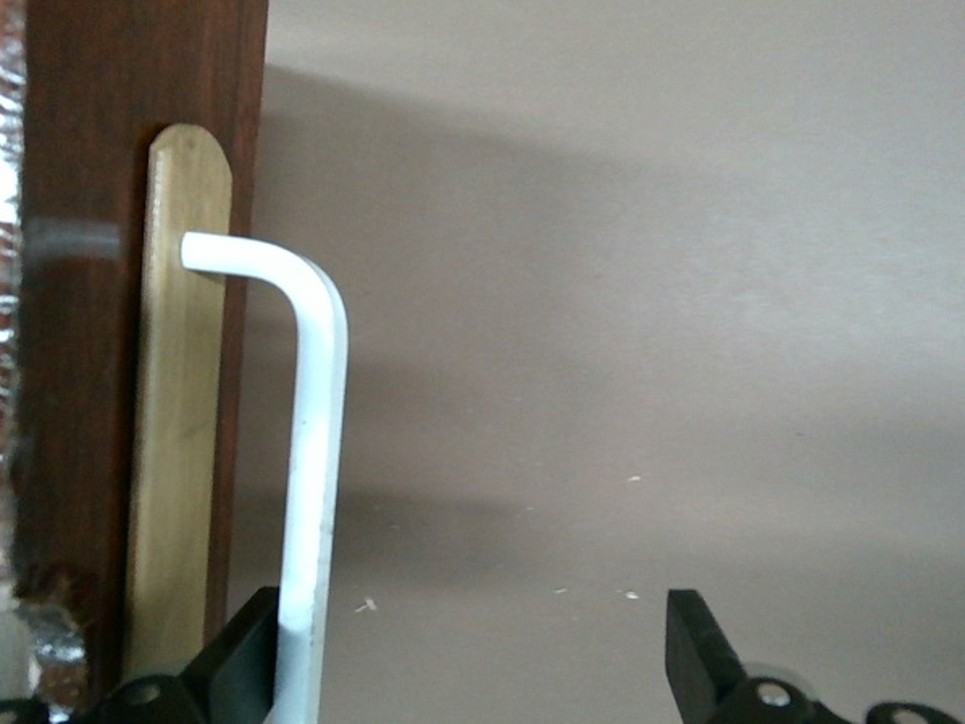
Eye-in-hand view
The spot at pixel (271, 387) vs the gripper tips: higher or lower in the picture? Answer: higher
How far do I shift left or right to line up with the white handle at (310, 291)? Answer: left 3.3 centimetres
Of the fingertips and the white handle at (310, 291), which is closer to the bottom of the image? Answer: the fingertips
